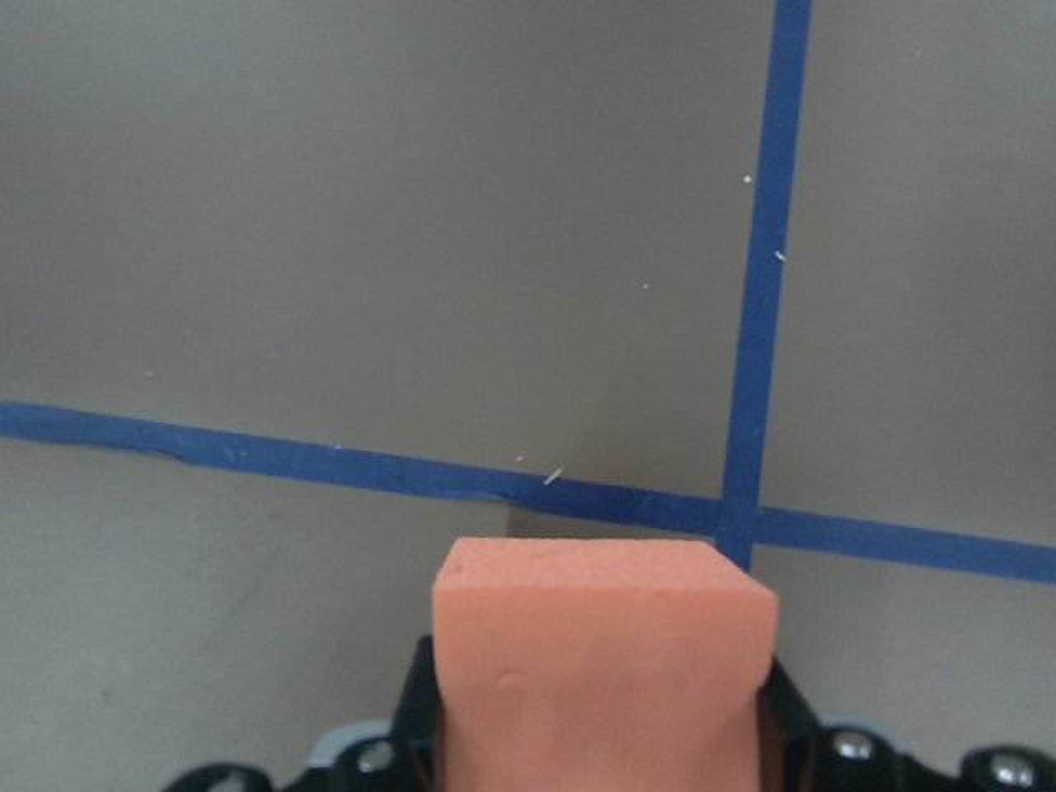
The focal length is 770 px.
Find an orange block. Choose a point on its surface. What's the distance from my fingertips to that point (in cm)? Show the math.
Where the fingertips would meet: pixel (588, 674), depth ≈ 16.0 cm
Orange block: pixel (603, 664), depth ≈ 12.2 cm
Ahead = object depth − fingertip depth = 12.2 − 16.0 = -3.8 cm
Right of the fingertips ≈ -0.1 cm
Down from the fingertips ≈ -1.5 cm
Distance = √(ahead² + right² + down²) = √((-3.8)² + (-0.1)² + (-1.5)²) = 4.1 cm
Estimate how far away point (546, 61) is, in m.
0.21
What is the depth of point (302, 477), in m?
0.20
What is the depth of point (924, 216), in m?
0.21
